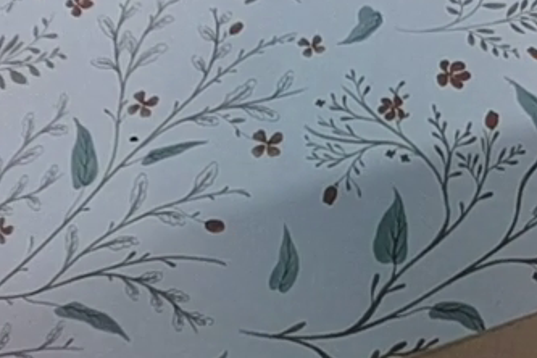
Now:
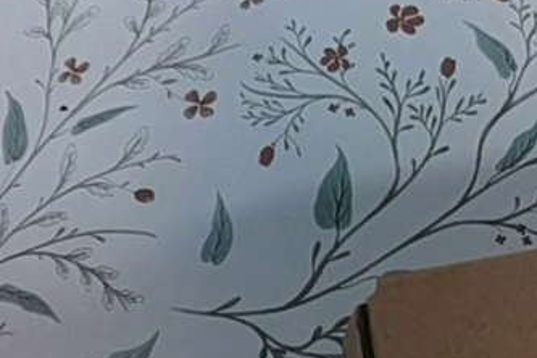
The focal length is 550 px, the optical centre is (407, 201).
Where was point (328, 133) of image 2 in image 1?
[385, 176]
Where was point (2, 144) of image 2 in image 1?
[71, 169]
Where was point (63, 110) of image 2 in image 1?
[133, 141]
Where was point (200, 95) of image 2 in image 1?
[267, 136]
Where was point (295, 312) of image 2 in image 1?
[356, 337]
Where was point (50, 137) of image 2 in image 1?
[121, 166]
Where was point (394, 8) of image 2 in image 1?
[443, 63]
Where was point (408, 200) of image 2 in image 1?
[457, 240]
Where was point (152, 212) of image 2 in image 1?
[221, 241]
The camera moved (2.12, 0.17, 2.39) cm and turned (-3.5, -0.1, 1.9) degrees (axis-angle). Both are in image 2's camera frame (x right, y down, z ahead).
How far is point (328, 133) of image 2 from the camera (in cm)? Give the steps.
Same point in image 1: (385, 176)
Lens distortion: small
Without the rotation = (385, 176) rotated by (3.5, 0.1, -1.9) degrees = (384, 143)
Disparity in x = 384 − 328 = 56 px
Pixels from centre = 384 − 407 = -23 px
Depth = (focal length × move right − pixels from centre × move ahead) ÷ disparity = (550 × 2.12 − (-23) × 2.39) ÷ 56 = (1166 − (-54.97)) ÷ 56 = 1220.97 ÷ 56 = 21.8 cm
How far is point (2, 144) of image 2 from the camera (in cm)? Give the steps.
Same point in image 1: (71, 169)
Lens distortion: too large to triangulate
Depth by eye ≈ 18.8 cm
